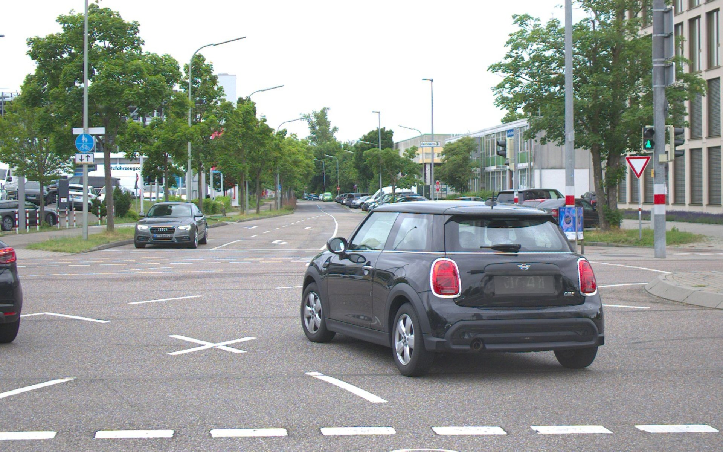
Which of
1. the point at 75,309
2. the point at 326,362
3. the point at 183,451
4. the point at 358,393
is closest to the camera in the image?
the point at 183,451

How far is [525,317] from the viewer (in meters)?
10.0

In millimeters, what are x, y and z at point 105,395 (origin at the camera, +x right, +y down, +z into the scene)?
(-1895, 1289, 9632)

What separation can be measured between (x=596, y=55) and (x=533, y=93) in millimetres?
2840

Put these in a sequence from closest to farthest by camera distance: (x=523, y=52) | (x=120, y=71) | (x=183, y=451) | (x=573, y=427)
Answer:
1. (x=183, y=451)
2. (x=573, y=427)
3. (x=120, y=71)
4. (x=523, y=52)

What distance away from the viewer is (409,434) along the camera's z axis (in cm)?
818

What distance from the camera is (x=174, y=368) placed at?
11002 millimetres

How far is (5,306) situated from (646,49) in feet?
114

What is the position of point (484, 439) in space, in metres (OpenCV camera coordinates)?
(0.78, 1.36, 8.07)

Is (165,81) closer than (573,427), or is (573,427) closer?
(573,427)

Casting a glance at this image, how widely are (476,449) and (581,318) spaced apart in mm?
2521

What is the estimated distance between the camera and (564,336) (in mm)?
10118

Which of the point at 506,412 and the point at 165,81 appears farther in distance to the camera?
the point at 165,81

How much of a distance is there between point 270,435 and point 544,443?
1.70 meters

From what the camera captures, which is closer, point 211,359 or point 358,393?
point 358,393

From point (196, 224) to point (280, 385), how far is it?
28.8 meters

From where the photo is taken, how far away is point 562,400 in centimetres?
960

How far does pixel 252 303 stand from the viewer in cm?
1686

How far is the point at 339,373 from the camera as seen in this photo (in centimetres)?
1074

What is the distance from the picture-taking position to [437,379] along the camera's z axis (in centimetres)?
1012

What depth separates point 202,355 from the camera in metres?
11.8

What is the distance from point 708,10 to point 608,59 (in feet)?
85.8

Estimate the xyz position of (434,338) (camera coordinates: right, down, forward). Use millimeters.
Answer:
(591, 912, 10076)
